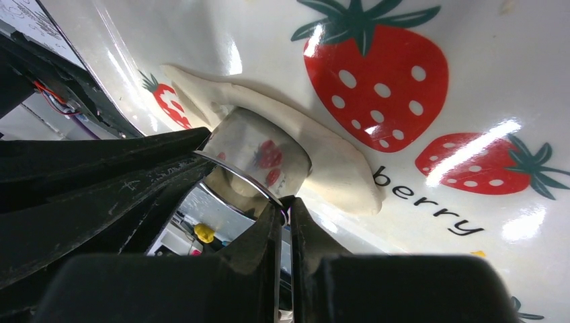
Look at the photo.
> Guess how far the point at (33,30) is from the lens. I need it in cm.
22.6
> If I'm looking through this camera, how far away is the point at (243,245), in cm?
8.2
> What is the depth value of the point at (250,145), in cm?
12.9
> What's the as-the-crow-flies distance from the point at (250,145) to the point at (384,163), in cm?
5.8
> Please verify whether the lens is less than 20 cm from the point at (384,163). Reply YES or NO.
YES.
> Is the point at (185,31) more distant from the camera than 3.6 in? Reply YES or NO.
YES.
